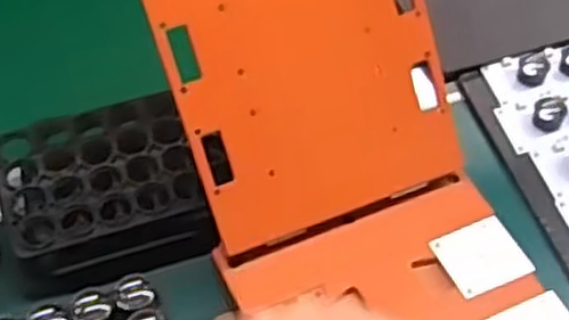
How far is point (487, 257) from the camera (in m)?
0.496
